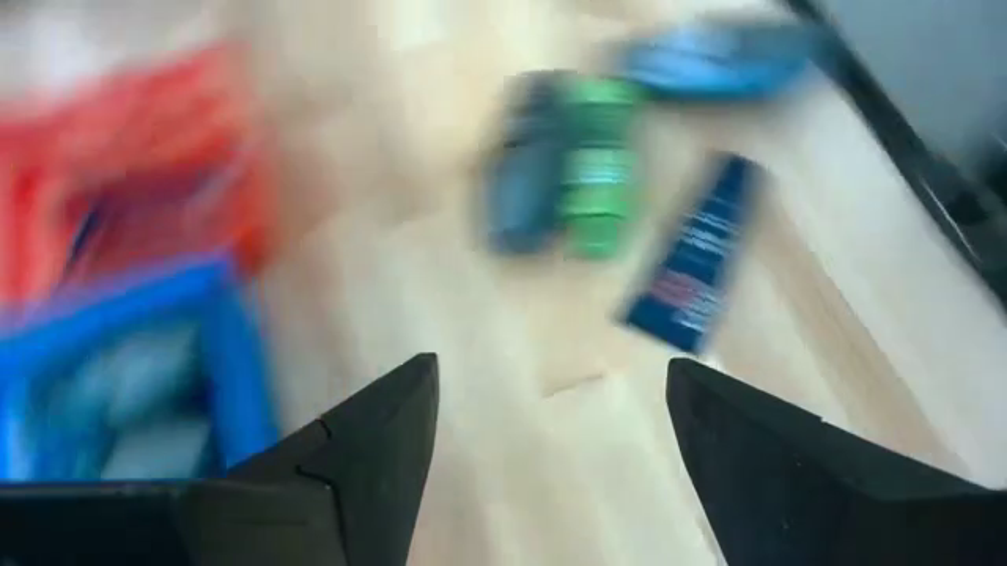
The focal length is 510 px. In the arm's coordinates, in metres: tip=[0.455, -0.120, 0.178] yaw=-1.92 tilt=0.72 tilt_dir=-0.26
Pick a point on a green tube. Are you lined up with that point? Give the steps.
Green tube: at (597, 164)
Where the gripper would land if it went straight down: (555, 442)
Gap right in the image ≈ 0.031 m
Gap up in the image ≈ 0.156 m
Image right, in the arm's axes = (cos(yaw), sin(yaw)) = (cos(-1.92), sin(-1.92)) = (-0.342, -0.940)
Image up, in the arm's axes = (-sin(yaw), cos(yaw)) = (0.940, -0.342)
Move = gap right · image right + gap up · image up = 0.031 · (-0.342, -0.940) + 0.156 · (0.940, -0.342) = (0.136, -0.082) m
Goal = tip + move = (0.455, -0.120) + (0.136, -0.082) = (0.591, -0.202) m
Length of the move = √(0.136² + (-0.082)²) = 0.159 m
Lined up (within 0.02 m)? 0.159 ≥ 0.02, so no
